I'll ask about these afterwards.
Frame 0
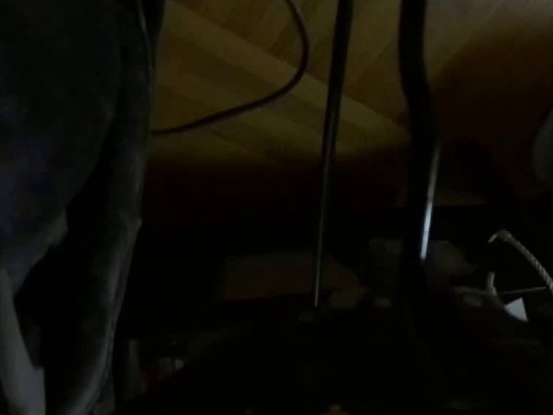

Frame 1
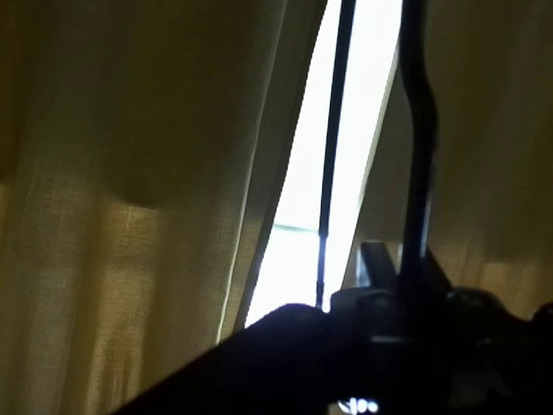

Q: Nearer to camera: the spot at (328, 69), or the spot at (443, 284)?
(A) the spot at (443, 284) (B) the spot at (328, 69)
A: A
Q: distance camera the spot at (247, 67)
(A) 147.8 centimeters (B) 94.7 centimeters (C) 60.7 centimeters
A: B
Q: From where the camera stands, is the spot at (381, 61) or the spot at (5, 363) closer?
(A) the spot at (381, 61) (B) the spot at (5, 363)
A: B
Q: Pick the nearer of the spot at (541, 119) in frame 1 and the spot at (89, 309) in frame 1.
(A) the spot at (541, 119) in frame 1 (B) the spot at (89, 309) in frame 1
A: B
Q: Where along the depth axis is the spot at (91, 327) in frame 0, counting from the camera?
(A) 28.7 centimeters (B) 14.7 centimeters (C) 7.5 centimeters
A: A
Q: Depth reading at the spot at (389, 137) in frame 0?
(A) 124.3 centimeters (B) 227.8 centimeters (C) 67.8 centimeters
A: A
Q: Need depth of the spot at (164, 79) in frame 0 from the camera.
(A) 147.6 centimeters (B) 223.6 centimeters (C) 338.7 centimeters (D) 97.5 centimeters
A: D
